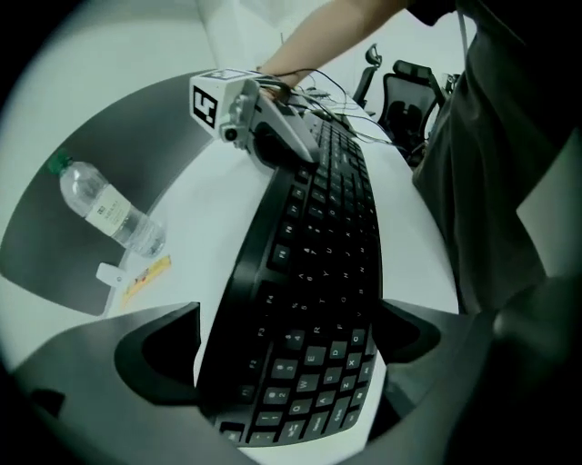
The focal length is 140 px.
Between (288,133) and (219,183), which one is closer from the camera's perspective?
(288,133)

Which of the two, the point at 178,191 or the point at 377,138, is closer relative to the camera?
the point at 178,191

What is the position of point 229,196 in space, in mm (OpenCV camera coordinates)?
(-112, -65, 231)

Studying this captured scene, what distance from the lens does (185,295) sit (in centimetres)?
14.9

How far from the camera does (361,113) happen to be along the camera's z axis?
44.7 centimetres

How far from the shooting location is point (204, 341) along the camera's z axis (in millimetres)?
121

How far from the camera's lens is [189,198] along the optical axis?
24.6 cm

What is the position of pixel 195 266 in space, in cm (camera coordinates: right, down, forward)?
(-13.6, 4.8, 17.0)

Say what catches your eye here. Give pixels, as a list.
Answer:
- keyboard (318, 273)

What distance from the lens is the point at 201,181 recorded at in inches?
10.66

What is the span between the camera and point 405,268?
139mm

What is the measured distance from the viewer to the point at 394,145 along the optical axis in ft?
0.949

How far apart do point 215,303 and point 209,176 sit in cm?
27.1

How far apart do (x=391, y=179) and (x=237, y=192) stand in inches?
11.40

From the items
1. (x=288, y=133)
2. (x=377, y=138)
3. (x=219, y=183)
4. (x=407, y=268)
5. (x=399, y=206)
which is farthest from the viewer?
(x=377, y=138)

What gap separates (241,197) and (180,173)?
264 mm

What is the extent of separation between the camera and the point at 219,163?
0.299 meters

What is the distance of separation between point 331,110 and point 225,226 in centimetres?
65.4
